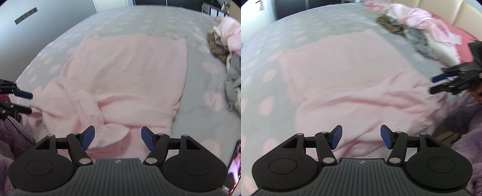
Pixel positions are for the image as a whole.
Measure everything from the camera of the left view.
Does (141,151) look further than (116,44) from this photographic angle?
No

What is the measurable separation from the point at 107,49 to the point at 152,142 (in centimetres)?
40.2

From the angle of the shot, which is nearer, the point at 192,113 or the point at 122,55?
the point at 192,113

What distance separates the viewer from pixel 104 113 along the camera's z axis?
22.8 cm

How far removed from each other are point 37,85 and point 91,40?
34.3cm

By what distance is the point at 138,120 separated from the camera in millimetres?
205

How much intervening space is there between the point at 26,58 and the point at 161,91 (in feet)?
6.020

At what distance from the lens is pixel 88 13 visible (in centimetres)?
182.5

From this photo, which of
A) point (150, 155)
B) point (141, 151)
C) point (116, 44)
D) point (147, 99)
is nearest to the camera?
point (150, 155)

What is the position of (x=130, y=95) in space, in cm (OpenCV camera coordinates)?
(2.4, -1.2, 23.1)

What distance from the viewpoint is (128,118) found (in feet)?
0.689

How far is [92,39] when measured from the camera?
0.508 metres

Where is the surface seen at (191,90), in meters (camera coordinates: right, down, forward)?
(0.190, -0.029, 0.253)

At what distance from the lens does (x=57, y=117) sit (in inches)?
9.16

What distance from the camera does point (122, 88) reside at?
0.283m

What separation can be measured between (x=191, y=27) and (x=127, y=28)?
0.426 m

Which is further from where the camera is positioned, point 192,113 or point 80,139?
point 192,113

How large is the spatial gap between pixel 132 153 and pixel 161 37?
480mm

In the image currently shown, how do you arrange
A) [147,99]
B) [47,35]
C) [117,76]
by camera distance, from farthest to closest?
1. [47,35]
2. [117,76]
3. [147,99]

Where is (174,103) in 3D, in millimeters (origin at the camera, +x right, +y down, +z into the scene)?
(126, 3, 234)

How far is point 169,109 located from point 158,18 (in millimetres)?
766

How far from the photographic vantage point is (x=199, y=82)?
26.1cm

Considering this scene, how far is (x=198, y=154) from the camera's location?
2.13 inches
